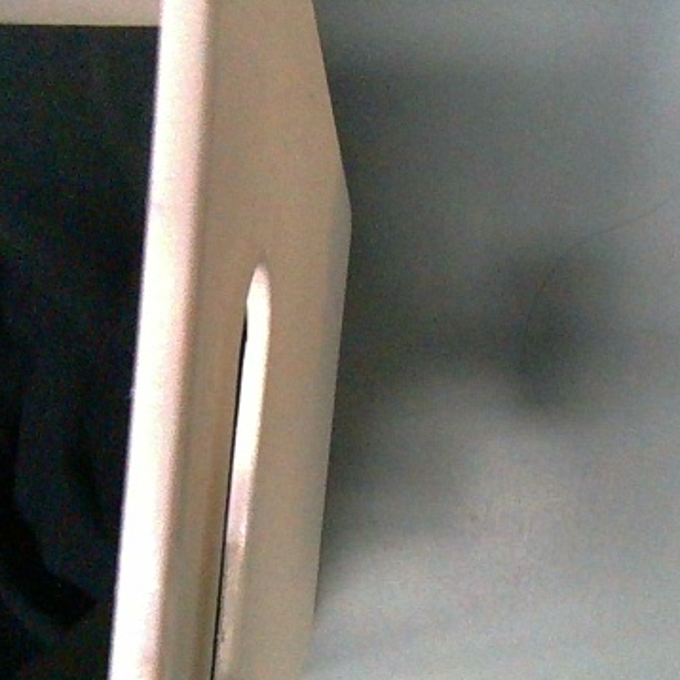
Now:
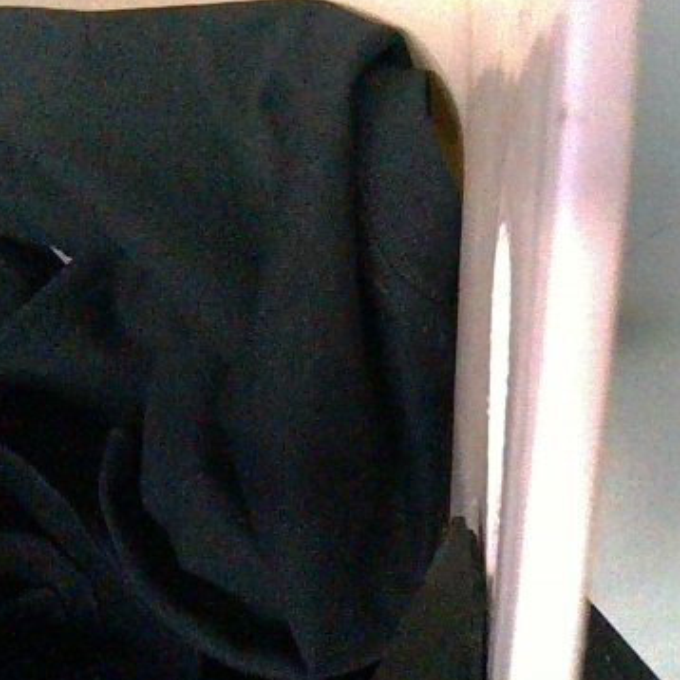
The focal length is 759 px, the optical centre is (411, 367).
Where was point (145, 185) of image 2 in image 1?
hidden
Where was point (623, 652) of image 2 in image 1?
on the gripper
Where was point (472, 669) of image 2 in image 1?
on the gripper
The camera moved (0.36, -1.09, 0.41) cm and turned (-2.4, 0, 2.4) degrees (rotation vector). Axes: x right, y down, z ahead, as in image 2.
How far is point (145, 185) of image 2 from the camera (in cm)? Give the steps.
In image 1: hidden, so can't triangulate
Depth: about 16.4 cm
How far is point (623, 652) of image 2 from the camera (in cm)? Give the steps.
In image 1: it moves with the camera, so can't triangulate
Depth: about 7.4 cm
